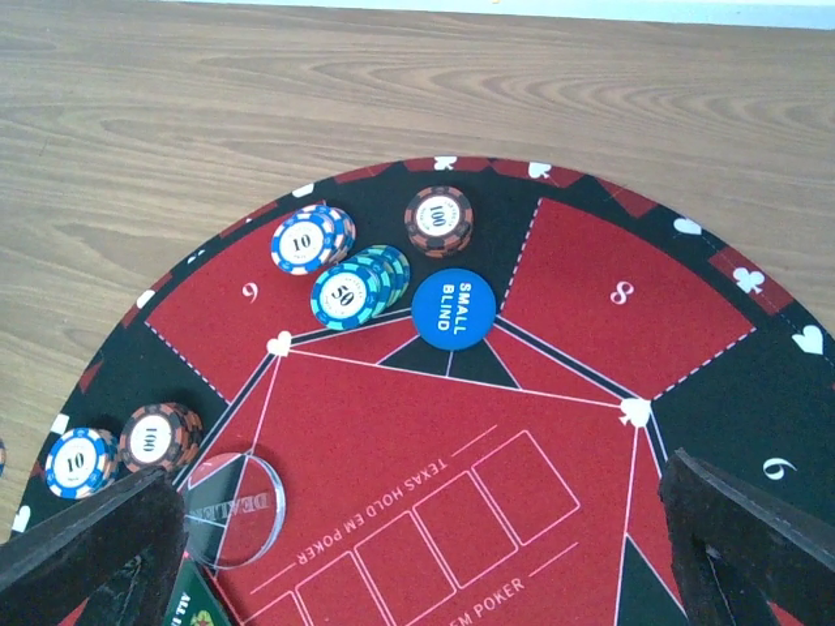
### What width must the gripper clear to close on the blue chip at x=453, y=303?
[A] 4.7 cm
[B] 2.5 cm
[A] 4.7 cm

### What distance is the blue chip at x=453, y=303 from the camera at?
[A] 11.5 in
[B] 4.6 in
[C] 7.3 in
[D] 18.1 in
[A] 11.5 in

